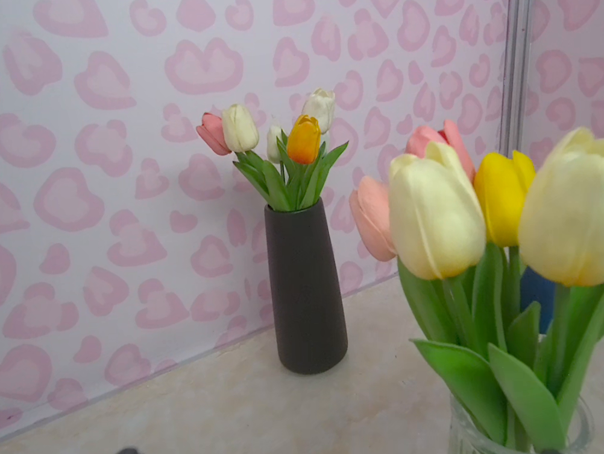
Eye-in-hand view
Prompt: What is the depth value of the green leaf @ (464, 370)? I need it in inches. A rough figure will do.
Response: About 6 in.

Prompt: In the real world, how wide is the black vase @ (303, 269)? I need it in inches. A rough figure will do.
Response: 3 in or so.

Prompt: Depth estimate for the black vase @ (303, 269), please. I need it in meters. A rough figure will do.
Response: Roughly 0.48 m from the viewpoint.

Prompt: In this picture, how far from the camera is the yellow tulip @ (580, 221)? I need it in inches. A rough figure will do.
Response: About 5 in.

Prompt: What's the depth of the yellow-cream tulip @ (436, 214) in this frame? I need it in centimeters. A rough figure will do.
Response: 14 cm or so.

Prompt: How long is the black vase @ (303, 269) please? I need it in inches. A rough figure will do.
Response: About 8 in, I think.

